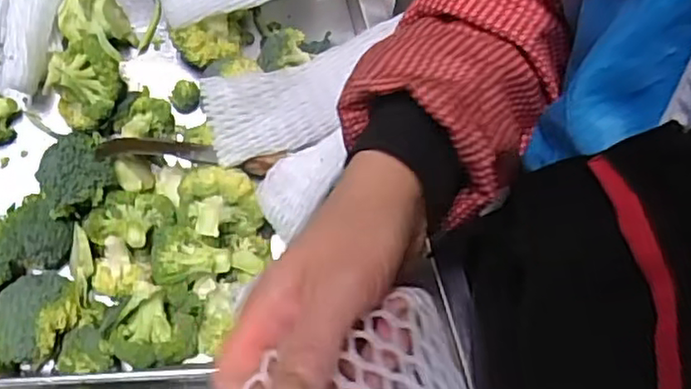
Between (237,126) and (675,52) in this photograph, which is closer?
(675,52)

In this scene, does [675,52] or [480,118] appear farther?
[480,118]

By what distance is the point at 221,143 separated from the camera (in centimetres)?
50.3

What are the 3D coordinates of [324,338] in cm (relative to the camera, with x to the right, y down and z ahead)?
(-1.0, 5.5, 26.3)

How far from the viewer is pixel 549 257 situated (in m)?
0.49

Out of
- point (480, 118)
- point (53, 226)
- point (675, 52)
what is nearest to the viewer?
point (675, 52)

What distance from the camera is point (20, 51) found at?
1.612 feet

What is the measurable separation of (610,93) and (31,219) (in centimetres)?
40.3

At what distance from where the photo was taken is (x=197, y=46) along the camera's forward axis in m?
0.54

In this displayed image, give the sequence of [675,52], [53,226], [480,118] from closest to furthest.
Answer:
[675,52], [480,118], [53,226]

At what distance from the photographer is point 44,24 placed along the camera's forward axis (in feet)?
1.65

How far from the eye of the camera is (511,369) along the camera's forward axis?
1.584 feet

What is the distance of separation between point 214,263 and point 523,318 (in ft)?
0.73

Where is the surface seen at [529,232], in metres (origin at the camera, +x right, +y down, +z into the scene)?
(0.125, 0.024, 0.493)

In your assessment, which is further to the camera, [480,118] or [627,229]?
[480,118]

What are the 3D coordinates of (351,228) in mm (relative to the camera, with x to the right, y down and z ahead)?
(1, 14, 288)

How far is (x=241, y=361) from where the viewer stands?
288 millimetres

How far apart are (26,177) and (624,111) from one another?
1.495 ft

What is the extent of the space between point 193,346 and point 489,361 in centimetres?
20.9

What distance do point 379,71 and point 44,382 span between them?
278 mm

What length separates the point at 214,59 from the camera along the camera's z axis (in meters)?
0.54

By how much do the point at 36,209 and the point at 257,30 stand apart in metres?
0.26

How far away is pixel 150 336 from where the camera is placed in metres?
0.48
